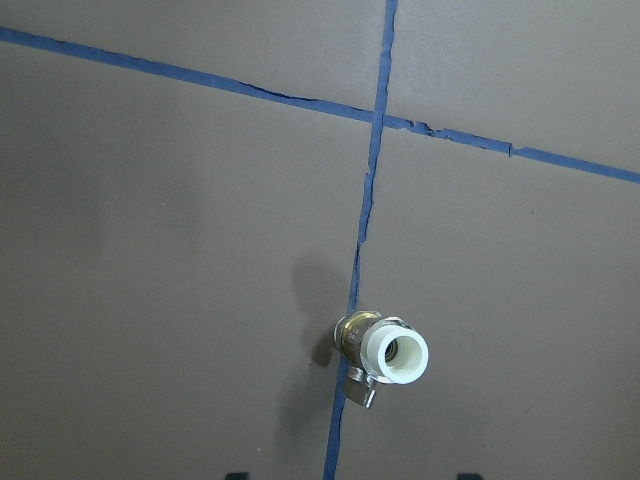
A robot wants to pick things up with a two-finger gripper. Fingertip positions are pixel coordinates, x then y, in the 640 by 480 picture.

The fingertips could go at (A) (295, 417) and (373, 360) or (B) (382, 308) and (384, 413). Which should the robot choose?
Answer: B

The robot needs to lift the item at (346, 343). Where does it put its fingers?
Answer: [[329, 350], [429, 362]]

